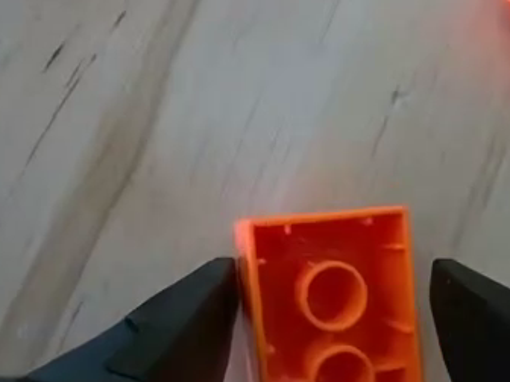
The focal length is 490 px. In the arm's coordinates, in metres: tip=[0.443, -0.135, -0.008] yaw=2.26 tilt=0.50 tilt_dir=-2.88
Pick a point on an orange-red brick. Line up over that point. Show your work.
Orange-red brick: pixel (336, 353)
Going straight down, the gripper lands at: (341, 284)
Offset right in the picture ~ -0.006 m
Offset up in the picture ~ -0.012 m
Picture right, in the arm's axes = (cos(yaw), sin(yaw)) = (cos(2.26), sin(2.26)) = (-0.636, 0.772)
Picture up, in the arm's axes = (-sin(yaw), cos(yaw)) = (-0.772, -0.636)
Move = offset right * picture right + offset up * picture up = -0.006 * (-0.636, 0.772) + (-0.012) * (-0.772, -0.636) = (0.013, 0.003) m
Target = tip + move = (0.443, -0.135) + (0.013, 0.003) = (0.456, -0.132) m
Length of the move = sqrt(0.013**2 + 0.003**2) = 0.013 m
Lined up before moving (within 0.02 m)? 0.013 < 0.02, so yes
